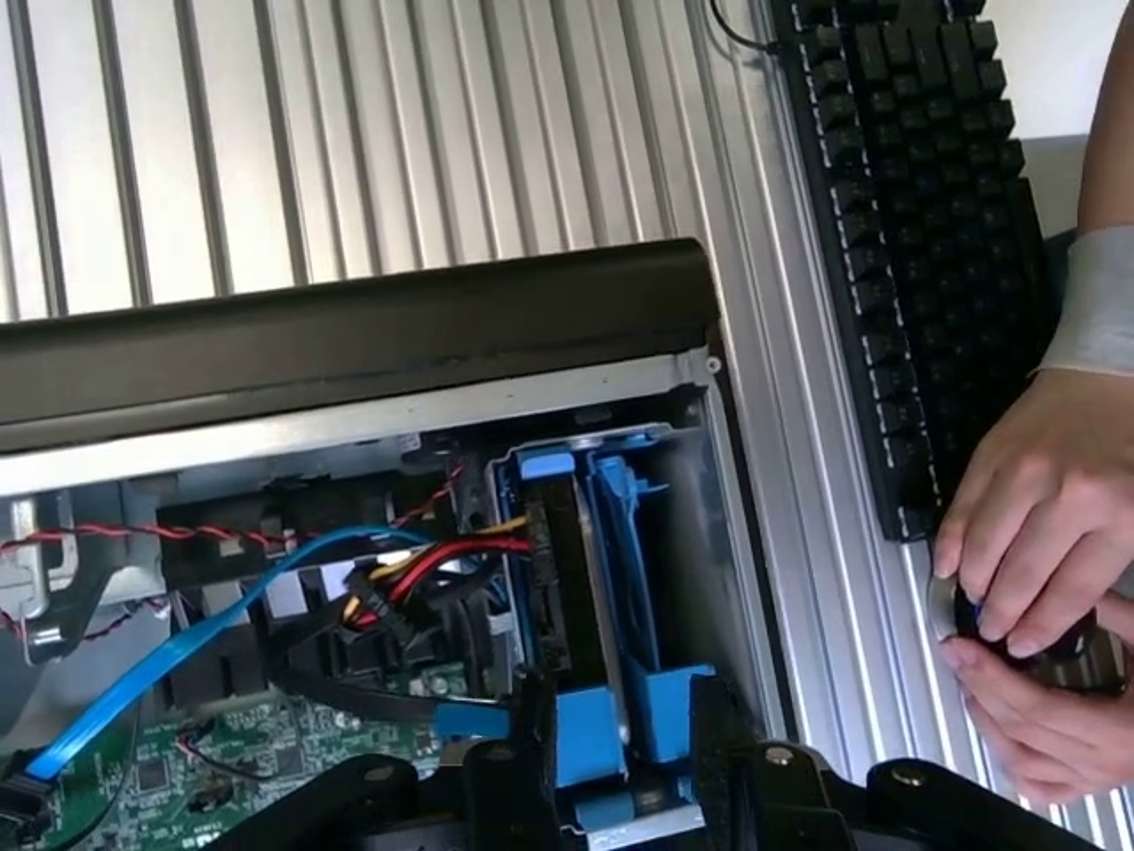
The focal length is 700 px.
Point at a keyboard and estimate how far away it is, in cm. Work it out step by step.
Position in the image: (931, 240)
Endpoints: (827, 274), (1037, 228)
Apparent size = √((1037 − 827)² + (274 − 228)²) = 215 px
Actual size ≈ 12.1 cm
Distance = focal length × actual size ÷ apparent size = 700 × 12.1 ÷ 215 = 39.4 cm
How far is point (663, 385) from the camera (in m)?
0.21
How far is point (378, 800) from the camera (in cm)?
8.7
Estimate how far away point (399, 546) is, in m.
0.26
